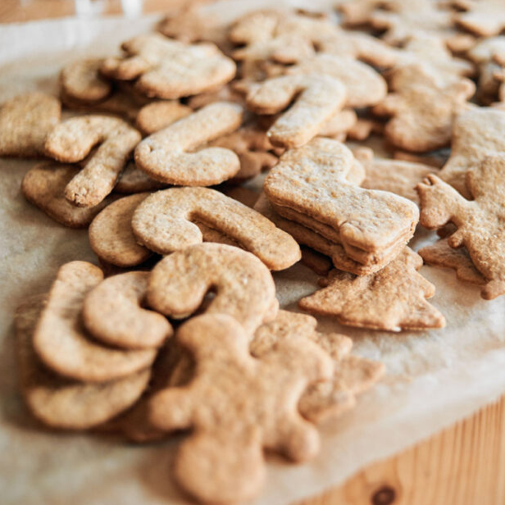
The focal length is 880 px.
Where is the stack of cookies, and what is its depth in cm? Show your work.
Position in the image: (338, 207)
Edge pixels: (279, 163), (399, 251)
Span in pixels = √((399 − 279)² + (251 − 163)²) = 149 px
Physical span ≈ 5.7 cm
Distance = focal length × physical span ÷ span in pixels = 880 × 5.7 ÷ 149 = 33.7 cm
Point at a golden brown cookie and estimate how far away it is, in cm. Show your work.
Position in the image: (219, 216)
Edge pixels: (135, 211), (296, 243)
Span in pixels = √((296 − 135)² + (243 − 211)²) = 164 px
Physical span ≈ 6.3 cm
Distance = focal length × physical span ÷ span in pixels = 880 × 6.3 ÷ 164 = 33.8 cm
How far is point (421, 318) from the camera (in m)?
0.32
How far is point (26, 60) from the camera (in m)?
0.44
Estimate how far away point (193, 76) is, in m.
0.41
